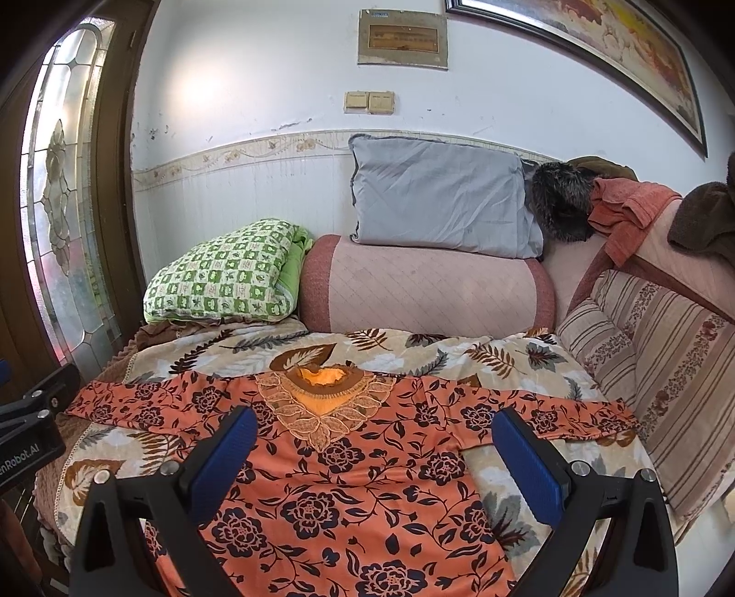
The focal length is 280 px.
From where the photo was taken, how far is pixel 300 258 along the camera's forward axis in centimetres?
85.9

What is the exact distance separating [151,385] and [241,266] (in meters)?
0.40

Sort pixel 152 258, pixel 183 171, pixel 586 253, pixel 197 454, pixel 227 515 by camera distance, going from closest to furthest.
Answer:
pixel 197 454 < pixel 227 515 < pixel 586 253 < pixel 183 171 < pixel 152 258

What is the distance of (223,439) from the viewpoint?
8.7cm

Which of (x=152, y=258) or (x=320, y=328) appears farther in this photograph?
(x=152, y=258)

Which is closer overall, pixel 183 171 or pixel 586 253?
pixel 586 253

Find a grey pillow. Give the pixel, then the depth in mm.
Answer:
[441, 202], 793 mm

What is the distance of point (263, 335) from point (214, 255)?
298 millimetres

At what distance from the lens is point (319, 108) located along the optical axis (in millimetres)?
767

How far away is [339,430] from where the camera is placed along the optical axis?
460 mm

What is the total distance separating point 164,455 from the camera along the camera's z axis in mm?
344

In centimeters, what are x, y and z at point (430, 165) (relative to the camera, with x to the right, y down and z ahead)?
(17.9, -49.1, 76.7)

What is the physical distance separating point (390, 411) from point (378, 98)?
970 millimetres

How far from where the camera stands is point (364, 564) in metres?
0.25

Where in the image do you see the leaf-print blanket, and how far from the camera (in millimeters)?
[460,349], 690 millimeters

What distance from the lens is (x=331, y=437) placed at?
44.5cm

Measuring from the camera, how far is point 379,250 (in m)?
0.83

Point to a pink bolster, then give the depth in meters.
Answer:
[427, 285], 0.769 meters

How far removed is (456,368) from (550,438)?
0.27m

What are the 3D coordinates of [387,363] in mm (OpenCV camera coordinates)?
(33, 91, 647)
